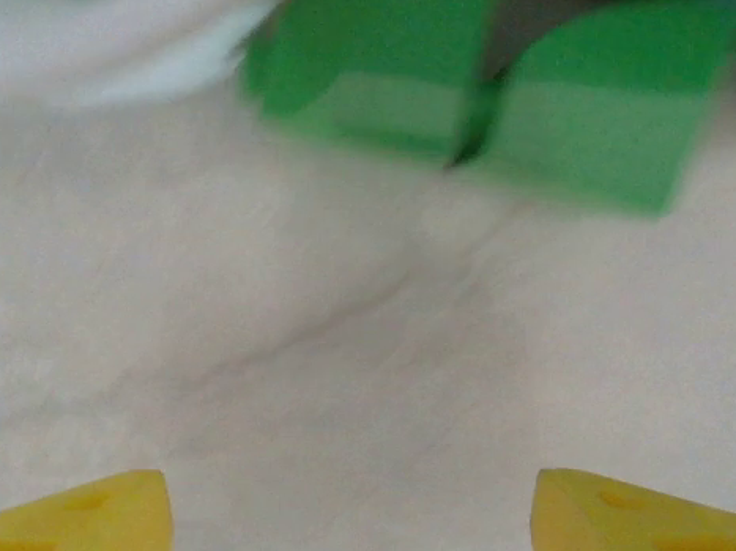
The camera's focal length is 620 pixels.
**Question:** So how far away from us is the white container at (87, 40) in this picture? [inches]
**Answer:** Looks like 4.5in.

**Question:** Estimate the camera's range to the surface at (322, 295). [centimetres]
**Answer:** Its depth is about 12.1cm.

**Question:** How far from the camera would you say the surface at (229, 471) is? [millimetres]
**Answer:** Around 124mm.

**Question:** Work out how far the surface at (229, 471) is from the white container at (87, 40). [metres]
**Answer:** Approximately 0.089m.

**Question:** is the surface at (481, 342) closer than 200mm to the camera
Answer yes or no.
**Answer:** Yes.

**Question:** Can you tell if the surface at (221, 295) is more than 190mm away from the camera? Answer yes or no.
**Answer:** No.

